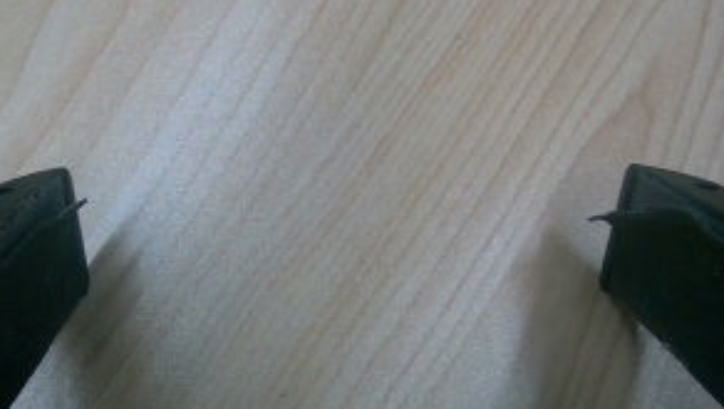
nearer to lens (the spot at pixel 174,48 / the spot at pixel 43,387)	spot at pixel 43,387
closest between the spot at pixel 457,318 and the spot at pixel 665,26	spot at pixel 457,318
the spot at pixel 291,177 depth value (centimeters)	10
depth reading for the spot at pixel 231,239 (centimeters)	10
range to the spot at pixel 306,157 (centimeters)	10
